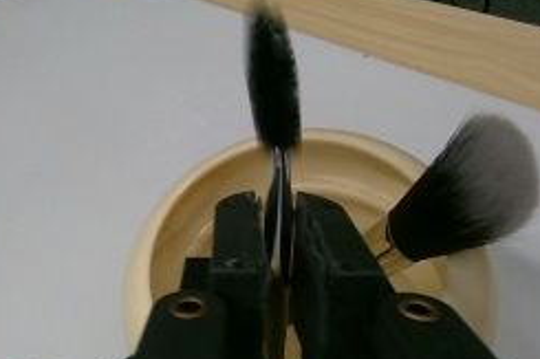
In the real world, how wide is the fluffy makeup brush at (x=468, y=201)?
20 mm.
Estimate the physical length of the fluffy makeup brush at (x=468, y=201) from the picture.
37 mm.
The fluffy makeup brush at (x=468, y=201) — depth?
99 mm.
